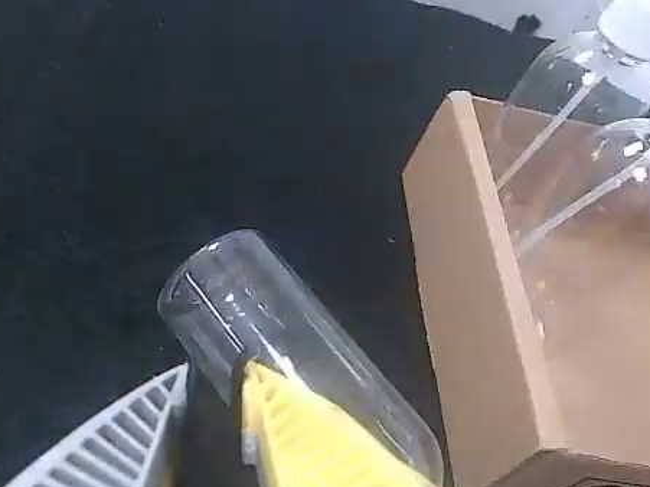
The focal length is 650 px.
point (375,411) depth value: 183 mm
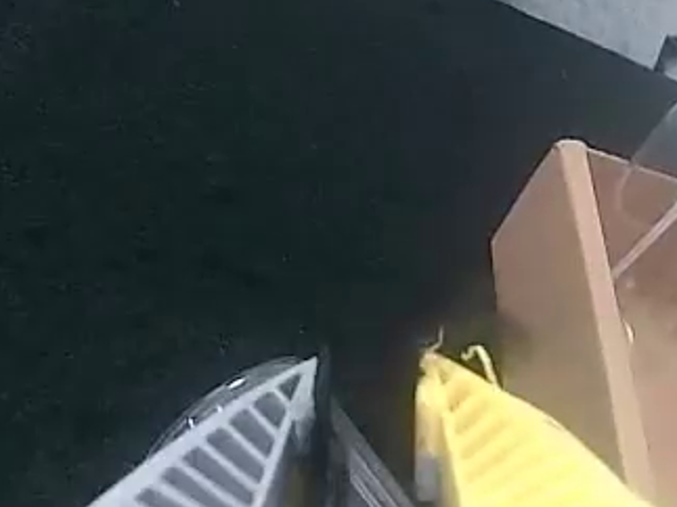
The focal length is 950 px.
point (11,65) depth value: 290 mm
